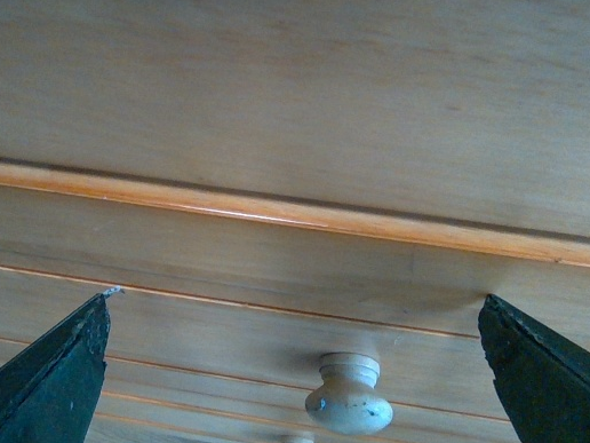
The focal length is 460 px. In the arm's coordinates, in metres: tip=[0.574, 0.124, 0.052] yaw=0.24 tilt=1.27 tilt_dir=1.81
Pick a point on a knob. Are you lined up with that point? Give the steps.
Knob: at (348, 396)
Where the gripper would land, going straight down: (284, 304)
Offset right in the image ≈ 0.020 m
Offset up in the image ≈ -0.005 m
Image right, in the arm's axes = (cos(yaw), sin(yaw)) = (cos(0.24), sin(0.24)) = (0.971, 0.238)
Image up, in the arm's axes = (-sin(yaw), cos(yaw)) = (-0.238, 0.971)
Move = offset right × image right + offset up × image up = 0.020 × (0.971, 0.238) + (-0.005) × (-0.238, 0.971) = (0.021, 0.000) m
New position = tip + move = (0.574, 0.124) + (0.021, 0.000) = (0.595, 0.124) m
Length of the move = √(0.021² + 0.000²) = 0.021 m
Lined up (within 0.02 m)? 0.021 ≥ 0.02, so no
